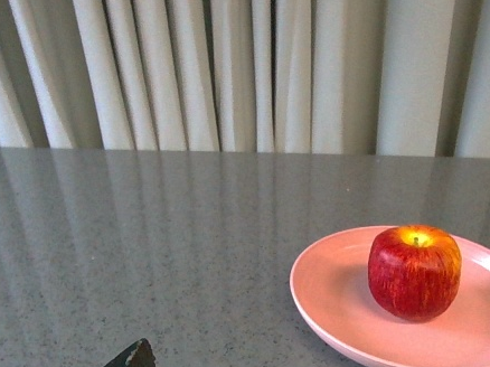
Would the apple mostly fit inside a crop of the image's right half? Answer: yes
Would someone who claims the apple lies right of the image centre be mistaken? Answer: no
